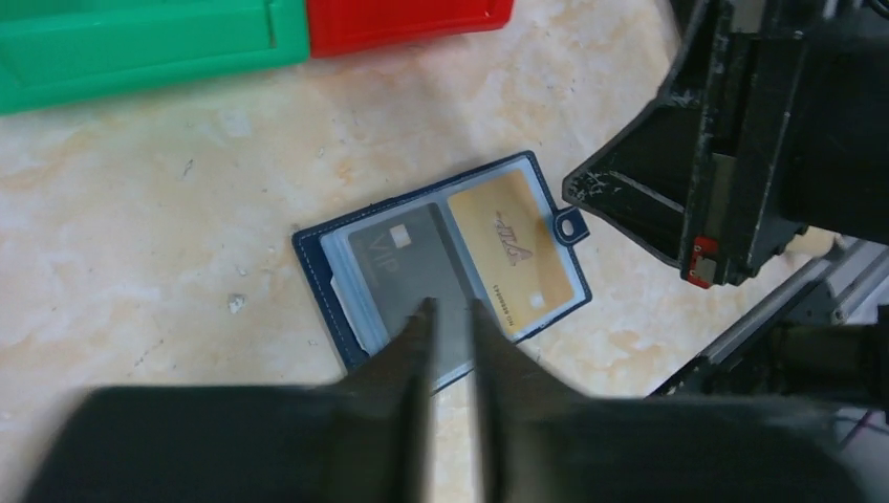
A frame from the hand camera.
How far must I push the gripper forward so the fingertips line up with the thin grey credit card near x=403, y=248 in inches? Tell me briefly. -> 2.7 inches.
Does aligning the hand with the thin grey credit card near x=403, y=248 involve moving right? -> no
how far is the card holder near x=468, y=240 off the gripper centerline, left or right in inches? Tell me briefly. -> Around 0.3 inches to the right.
